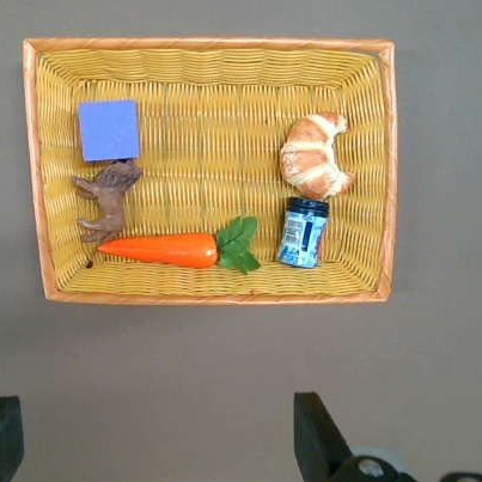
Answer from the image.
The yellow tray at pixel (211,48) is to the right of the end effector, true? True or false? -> true
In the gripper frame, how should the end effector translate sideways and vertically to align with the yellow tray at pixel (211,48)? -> 1.4 in right; 8.4 in up
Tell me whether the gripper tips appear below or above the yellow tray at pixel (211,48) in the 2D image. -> below
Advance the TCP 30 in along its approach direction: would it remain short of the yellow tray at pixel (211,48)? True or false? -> false
